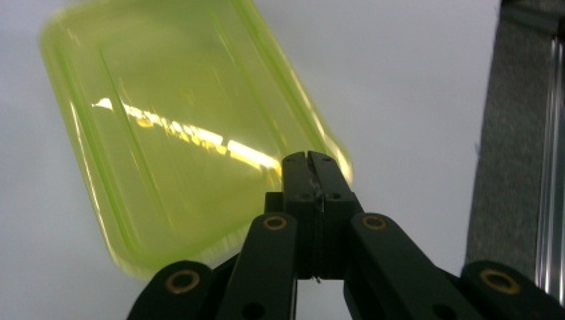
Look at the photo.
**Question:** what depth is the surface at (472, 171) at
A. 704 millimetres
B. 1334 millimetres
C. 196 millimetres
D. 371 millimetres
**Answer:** C

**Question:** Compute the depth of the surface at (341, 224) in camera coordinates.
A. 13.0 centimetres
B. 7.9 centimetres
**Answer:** B

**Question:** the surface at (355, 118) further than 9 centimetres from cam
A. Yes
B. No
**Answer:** A

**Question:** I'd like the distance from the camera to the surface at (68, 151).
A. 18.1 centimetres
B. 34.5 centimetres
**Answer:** A

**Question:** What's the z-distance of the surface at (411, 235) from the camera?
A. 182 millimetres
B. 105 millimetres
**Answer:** A

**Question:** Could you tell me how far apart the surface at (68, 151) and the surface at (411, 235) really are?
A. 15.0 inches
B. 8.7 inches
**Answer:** B

